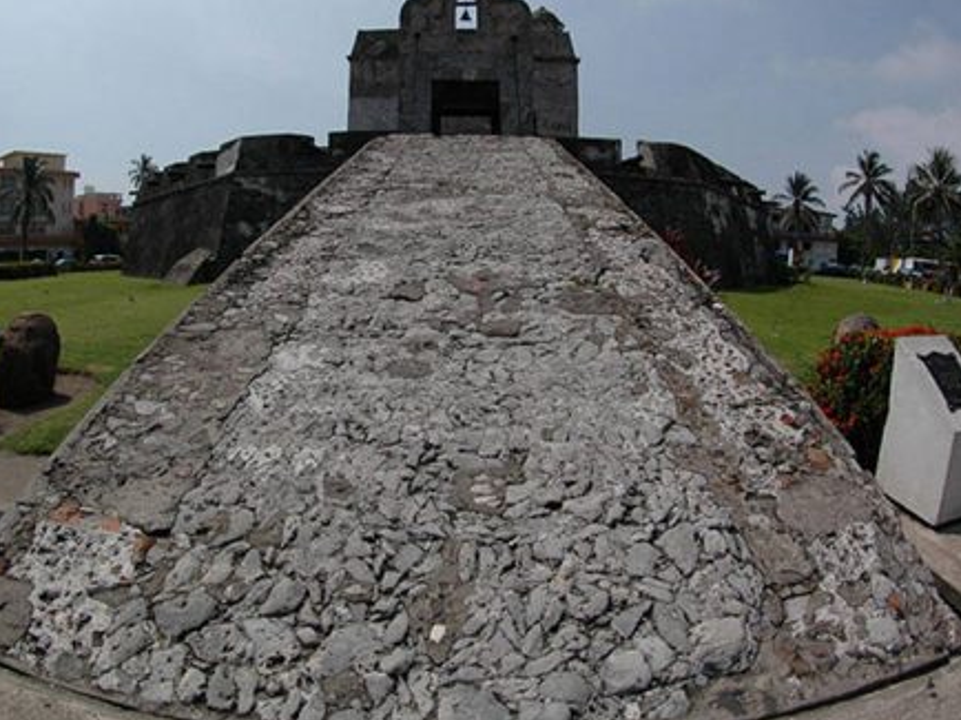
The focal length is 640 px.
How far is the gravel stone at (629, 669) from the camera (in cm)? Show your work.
Edge pixels: (601, 672), (652, 672)
True size ≈ 20.6 cm
Apparent size = 652 - 601 = 51 px
Depth = focal length * true size / apparent size = 640 * 20.6 / 51 = 258.5 cm
